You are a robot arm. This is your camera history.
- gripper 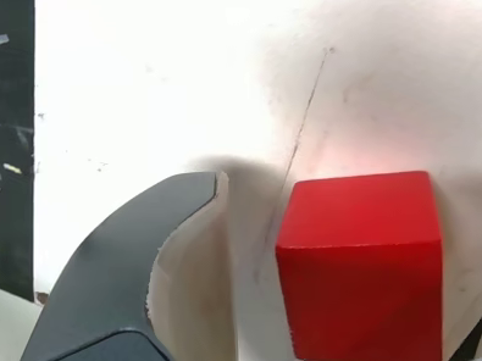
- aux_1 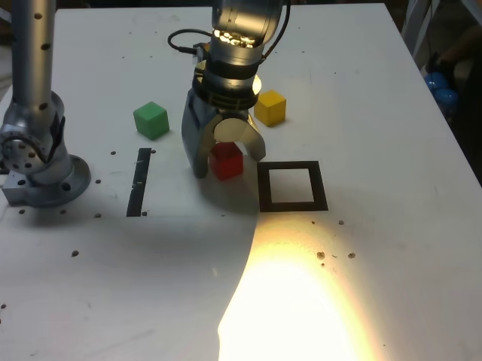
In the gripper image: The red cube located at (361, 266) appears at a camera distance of 118 millimetres.
